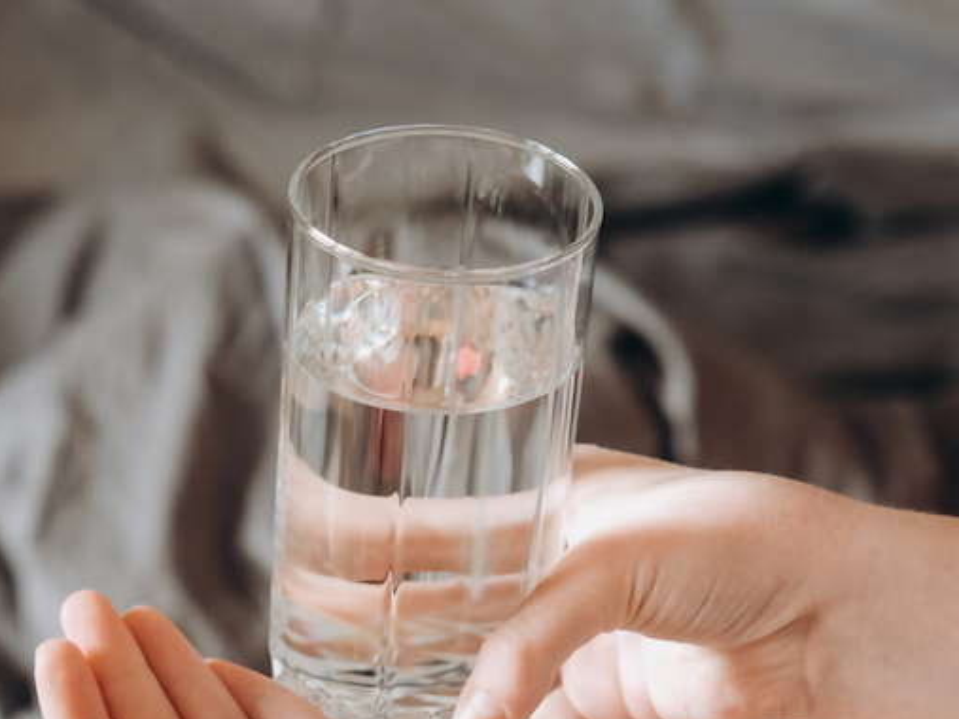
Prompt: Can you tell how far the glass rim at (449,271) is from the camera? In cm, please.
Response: ~43.8 centimeters

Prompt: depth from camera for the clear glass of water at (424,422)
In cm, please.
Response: ~47.4 centimeters

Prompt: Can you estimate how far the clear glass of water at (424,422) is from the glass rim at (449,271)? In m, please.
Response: ~0.045 meters

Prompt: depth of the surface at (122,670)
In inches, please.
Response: ~20.9 inches

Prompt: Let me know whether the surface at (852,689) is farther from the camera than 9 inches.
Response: Yes

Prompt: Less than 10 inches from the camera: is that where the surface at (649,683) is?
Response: No

